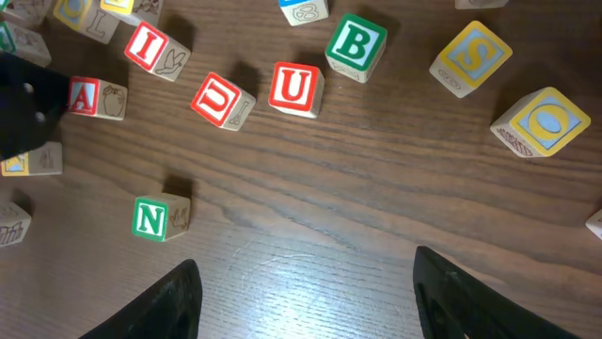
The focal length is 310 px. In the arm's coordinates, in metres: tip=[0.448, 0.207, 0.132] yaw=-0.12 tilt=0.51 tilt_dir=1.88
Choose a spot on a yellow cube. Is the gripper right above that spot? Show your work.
Yellow cube: pixel (542, 122)
Spot straight below the gripper: (339, 221)
Error right in the picture ≈ 0.116 m
Error up in the picture ≈ 0.064 m
Picture right, in the arm's axes = (cos(yaw), sin(yaw)) = (cos(-0.12), sin(-0.12)) = (0.993, -0.120)
Picture up, in the arm's axes = (-sin(yaw), cos(yaw)) = (0.120, 0.993)
Move = error right × picture right + error up × picture up = 0.116 × (0.993, -0.120) + 0.064 × (0.120, 0.993) = (0.123, 0.050) m
Target = tip + move = (0.448, 0.207) + (0.123, 0.050) = (0.571, 0.257) m
Distance to move = √(0.123² + 0.050²) = 0.133 m
Lined up (within 0.02 m)? 0.133 ≥ 0.02, so no
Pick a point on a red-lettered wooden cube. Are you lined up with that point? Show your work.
Red-lettered wooden cube: pixel (222, 103)
Spot straight below the gripper: (339, 221)
Error right in the picture ≈ -0.080 m
Error up in the picture ≈ 0.084 m
Picture right, in the arm's axes = (cos(yaw), sin(yaw)) = (cos(-0.12), sin(-0.12)) = (0.993, -0.120)
Picture up, in the arm's axes = (-sin(yaw), cos(yaw)) = (0.120, 0.993)
Move = error right × picture right + error up × picture up = -0.080 × (0.993, -0.120) + 0.084 × (0.120, 0.993) = (-0.069, 0.093) m
Target = tip + move = (0.448, 0.207) + (-0.069, 0.093) = (0.379, 0.300) m
Distance to move = √((-0.069)² + 0.093²) = 0.116 m
Lined up (within 0.02 m)? 0.116 ≥ 0.02, so no
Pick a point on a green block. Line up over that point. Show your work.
Green block: pixel (360, 37)
Spot straight below the gripper: (339, 221)
Error right in the picture ≈ 0.017 m
Error up in the picture ≈ 0.121 m
Picture right, in the arm's axes = (cos(yaw), sin(yaw)) = (cos(-0.12), sin(-0.12)) = (0.993, -0.120)
Picture up, in the arm's axes = (-sin(yaw), cos(yaw)) = (0.120, 0.993)
Move = error right × picture right + error up × picture up = 0.017 × (0.993, -0.120) + 0.121 × (0.120, 0.993) = (0.031, 0.118) m
Target = tip + move = (0.448, 0.207) + (0.031, 0.118) = (0.479, 0.325) m
Distance to move = √(0.031² + 0.118²) = 0.122 m
Lined up to begin with (within 0.02 m)? 0.122 ≥ 0.02, so no
